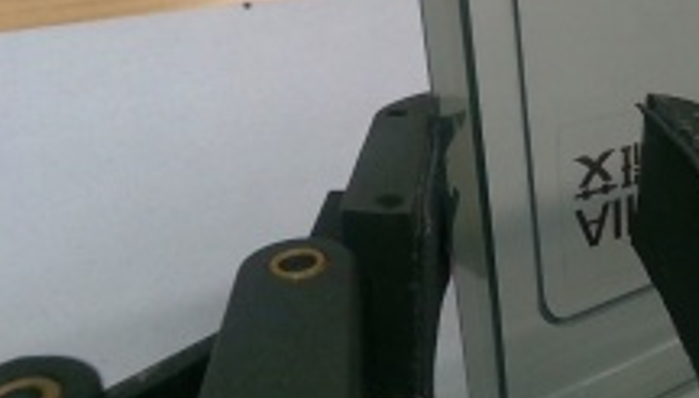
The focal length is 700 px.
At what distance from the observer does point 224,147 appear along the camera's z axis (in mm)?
182

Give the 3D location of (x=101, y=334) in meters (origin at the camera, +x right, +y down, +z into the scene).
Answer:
(-0.047, 0.026, 0.150)

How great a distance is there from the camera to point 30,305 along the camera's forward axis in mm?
154

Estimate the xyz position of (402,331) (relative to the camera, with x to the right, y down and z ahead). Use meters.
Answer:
(0.006, 0.014, 0.076)

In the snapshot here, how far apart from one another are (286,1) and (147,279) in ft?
0.331

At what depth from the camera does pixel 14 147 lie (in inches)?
7.02

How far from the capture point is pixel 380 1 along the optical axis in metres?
0.222

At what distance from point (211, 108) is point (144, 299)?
0.056 meters

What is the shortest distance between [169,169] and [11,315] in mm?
45

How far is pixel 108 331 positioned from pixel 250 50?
89 mm

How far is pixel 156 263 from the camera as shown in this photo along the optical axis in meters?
0.161

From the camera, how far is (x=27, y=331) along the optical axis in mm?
150

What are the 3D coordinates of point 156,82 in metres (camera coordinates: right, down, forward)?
(-0.049, -0.031, 0.194)

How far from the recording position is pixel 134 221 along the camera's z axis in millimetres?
167

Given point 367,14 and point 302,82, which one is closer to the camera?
point 302,82

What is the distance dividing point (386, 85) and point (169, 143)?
0.059 m

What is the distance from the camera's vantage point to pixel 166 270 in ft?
0.524

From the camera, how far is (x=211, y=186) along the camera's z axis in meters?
0.174

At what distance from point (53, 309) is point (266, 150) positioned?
5.8 centimetres
